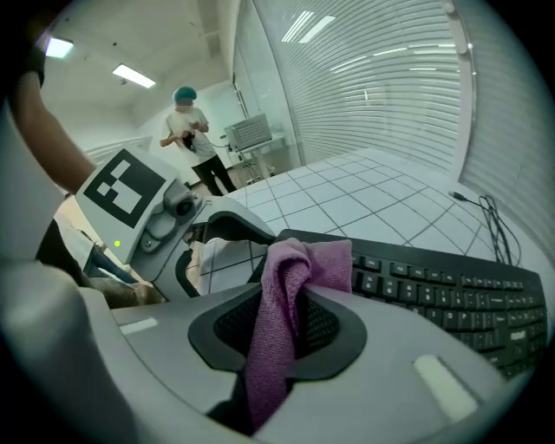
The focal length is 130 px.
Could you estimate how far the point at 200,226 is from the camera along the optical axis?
13.5 centimetres

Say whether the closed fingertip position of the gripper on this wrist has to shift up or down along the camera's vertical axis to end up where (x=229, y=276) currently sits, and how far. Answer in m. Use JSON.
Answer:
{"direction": "down", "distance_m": 0.025}

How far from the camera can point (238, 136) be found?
118.6cm

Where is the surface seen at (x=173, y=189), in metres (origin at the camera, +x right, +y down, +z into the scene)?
(-0.094, -0.027, 0.097)

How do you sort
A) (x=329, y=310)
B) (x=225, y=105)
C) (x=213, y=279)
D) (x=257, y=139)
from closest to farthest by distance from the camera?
(x=329, y=310) → (x=213, y=279) → (x=257, y=139) → (x=225, y=105)

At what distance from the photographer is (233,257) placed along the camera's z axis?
0.19 m

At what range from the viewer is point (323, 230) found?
0.624ft

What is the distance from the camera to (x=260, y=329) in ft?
0.27

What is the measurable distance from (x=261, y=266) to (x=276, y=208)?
0.476 ft

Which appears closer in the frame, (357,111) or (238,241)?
(238,241)

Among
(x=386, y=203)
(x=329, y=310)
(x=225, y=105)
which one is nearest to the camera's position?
(x=329, y=310)

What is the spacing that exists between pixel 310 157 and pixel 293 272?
3.779ft

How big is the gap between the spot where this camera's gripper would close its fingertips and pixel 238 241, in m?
0.12

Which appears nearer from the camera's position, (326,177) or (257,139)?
(326,177)

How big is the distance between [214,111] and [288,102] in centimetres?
342.4

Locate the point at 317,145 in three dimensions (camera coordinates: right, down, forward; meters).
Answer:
(0.284, -0.542, 0.858)

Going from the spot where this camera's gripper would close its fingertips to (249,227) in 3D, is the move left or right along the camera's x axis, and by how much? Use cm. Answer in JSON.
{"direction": "left", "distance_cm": 3.1}

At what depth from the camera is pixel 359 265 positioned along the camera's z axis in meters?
0.11

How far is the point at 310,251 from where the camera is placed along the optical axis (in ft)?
0.37

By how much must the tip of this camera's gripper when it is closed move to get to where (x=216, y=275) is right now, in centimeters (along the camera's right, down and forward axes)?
(-8.4, 2.8, 6.6)

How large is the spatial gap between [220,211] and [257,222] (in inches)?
1.99

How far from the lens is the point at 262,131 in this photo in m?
1.21

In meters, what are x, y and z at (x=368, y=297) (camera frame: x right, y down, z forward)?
(0.078, 0.066, 0.090)

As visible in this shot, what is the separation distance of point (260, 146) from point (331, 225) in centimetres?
141.5

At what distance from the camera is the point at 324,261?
108 millimetres

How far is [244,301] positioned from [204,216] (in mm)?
101
